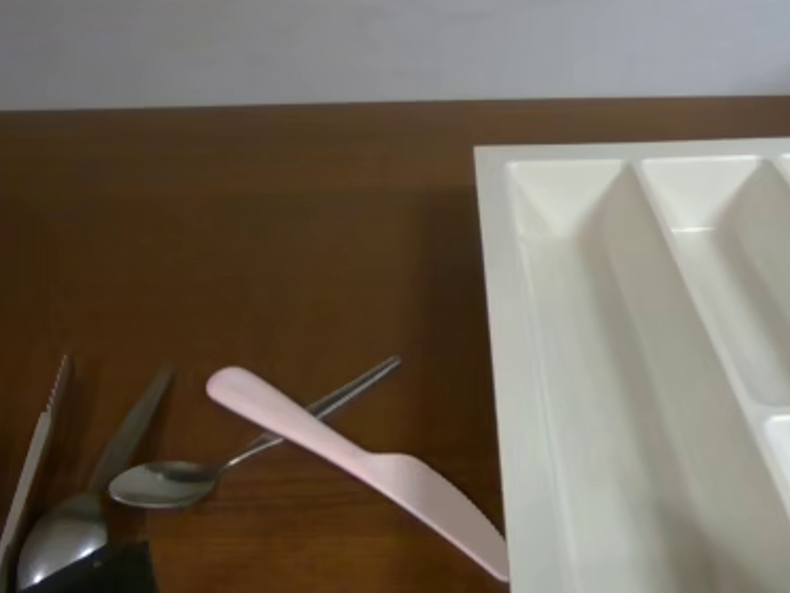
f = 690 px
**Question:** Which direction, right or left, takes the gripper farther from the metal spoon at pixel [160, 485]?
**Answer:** right

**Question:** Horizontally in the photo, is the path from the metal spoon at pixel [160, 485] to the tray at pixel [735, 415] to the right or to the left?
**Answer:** right

